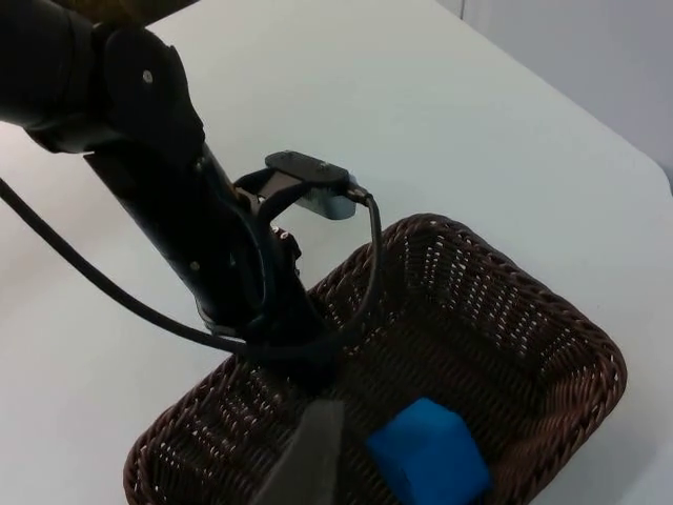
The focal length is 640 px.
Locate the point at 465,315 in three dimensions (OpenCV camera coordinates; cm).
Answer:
(10.2, 3.5, 50.1)

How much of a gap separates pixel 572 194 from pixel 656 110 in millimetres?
99

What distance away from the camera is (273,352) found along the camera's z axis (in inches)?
15.03

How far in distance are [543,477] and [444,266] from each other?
17.2cm

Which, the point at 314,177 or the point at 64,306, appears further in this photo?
the point at 64,306

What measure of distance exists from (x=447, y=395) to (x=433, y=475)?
86 millimetres

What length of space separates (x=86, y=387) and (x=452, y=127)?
15.79 inches

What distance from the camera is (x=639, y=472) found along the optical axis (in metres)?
0.449

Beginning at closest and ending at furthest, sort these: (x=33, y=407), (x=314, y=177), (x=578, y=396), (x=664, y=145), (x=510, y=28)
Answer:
(x=314, y=177) < (x=578, y=396) < (x=33, y=407) < (x=664, y=145) < (x=510, y=28)

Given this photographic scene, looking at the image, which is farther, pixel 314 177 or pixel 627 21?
pixel 627 21

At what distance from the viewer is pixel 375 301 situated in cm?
49.1

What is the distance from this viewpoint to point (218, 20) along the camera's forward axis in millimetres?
717

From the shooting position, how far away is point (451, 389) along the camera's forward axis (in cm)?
47.4

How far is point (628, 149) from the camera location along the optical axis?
601 mm

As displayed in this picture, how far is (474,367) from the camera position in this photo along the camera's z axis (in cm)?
48.3

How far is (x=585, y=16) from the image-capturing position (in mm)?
570

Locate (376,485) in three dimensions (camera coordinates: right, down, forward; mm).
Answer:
(28, 147, 439)

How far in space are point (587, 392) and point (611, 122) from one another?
0.306m

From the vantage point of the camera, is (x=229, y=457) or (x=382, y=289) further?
(x=382, y=289)

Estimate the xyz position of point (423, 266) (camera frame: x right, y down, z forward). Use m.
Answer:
(0.069, -0.003, 0.501)

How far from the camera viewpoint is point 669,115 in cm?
55.5

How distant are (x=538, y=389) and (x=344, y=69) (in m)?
0.383

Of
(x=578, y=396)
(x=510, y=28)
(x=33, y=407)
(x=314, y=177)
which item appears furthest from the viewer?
(x=510, y=28)
